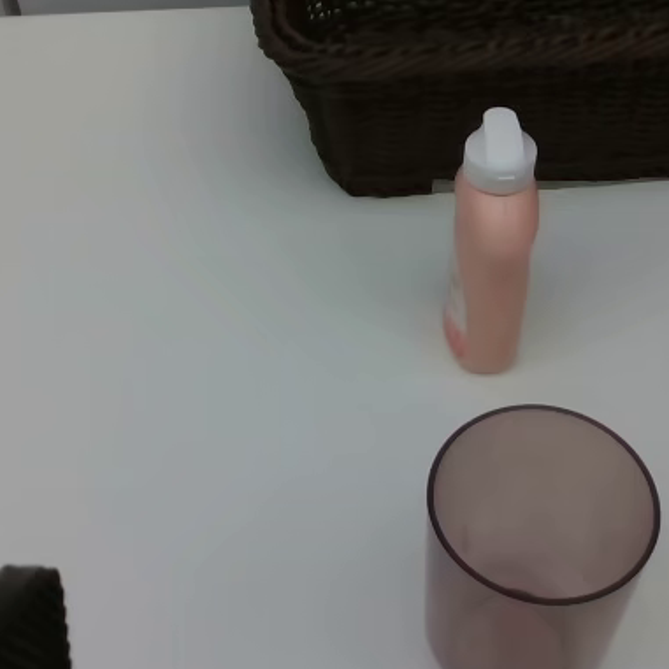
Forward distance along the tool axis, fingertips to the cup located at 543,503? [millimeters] 214
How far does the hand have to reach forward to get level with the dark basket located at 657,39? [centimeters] 37.6
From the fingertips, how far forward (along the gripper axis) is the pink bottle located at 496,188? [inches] 11.6
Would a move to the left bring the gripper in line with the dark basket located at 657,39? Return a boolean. false
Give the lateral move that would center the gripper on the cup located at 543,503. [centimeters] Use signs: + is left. -5.9
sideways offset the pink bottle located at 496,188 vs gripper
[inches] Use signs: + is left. -1.9
